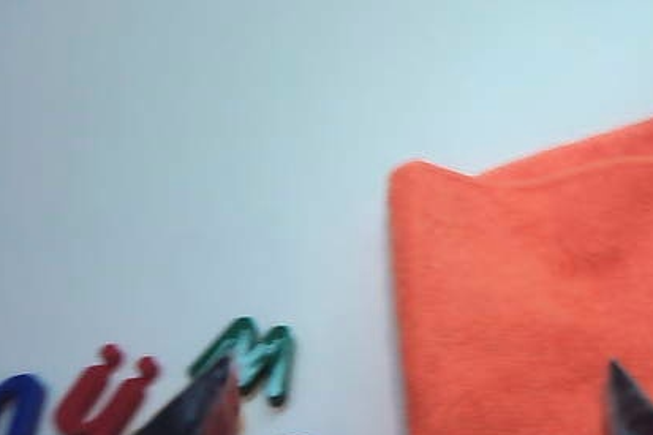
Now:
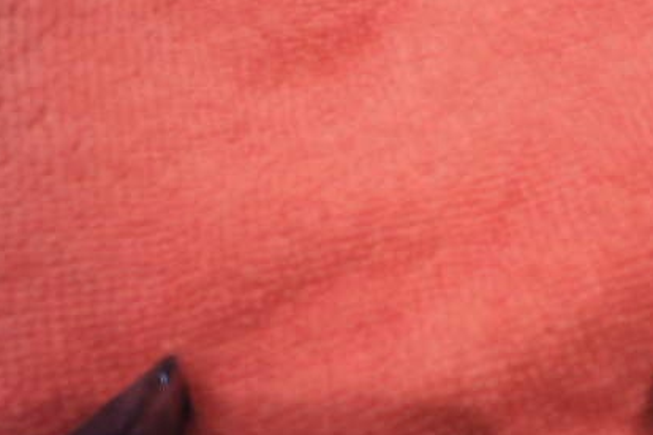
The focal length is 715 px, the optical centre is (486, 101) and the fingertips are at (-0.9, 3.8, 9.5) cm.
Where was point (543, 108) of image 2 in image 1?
out of view
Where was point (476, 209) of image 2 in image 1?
out of view
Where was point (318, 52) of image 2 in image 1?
[593, 264]
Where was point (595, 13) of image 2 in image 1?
out of view
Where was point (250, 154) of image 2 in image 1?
[561, 313]
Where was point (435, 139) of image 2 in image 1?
out of view
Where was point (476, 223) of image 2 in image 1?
out of view
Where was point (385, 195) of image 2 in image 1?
[636, 343]
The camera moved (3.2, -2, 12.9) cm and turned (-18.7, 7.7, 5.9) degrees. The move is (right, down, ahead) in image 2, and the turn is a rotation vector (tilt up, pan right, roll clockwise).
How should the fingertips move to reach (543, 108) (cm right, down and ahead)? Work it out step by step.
In image 1: out of view, so can't triangulate
Depth ≈ 12.0 cm
Right of the camera = (x − centre x) × depth ÷ focal length = (543 − 486) × 12.0 ÷ 715 = 1.0 cm
Down from the camera = (y − centre y) × depth ÷ focal length = (108 − 101) × 12.0 ÷ 715 = 0.1 cm
Offset = (right, down, depth) − fingertips = (1.0, 0.1, 12.0) − (-0.9, 3.8, 9.5) = (1.9, -3.7, 2.5) cm
Is that point where the fingertips would close? no
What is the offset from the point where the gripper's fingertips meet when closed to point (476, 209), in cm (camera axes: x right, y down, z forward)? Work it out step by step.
In image 1: out of view, so can't triangulate
Depth ≈ 10.9 cm
Right of the camera = (x − centre x) × depth ÷ focal length = (476 − 486) × 10.9 ÷ 715 = -0.2 cm
Down from the camera = (y − centre y) × depth ÷ focal length = (209 − 101) × 10.9 ÷ 715 = 1.6 cm
Offset = (right, down, depth) − fingertips = (-0.2, 1.6, 10.9) − (-0.9, 3.8, 9.5) = (0.7, -2.2, 1.4) cm
Is that point where the fingertips would close? no
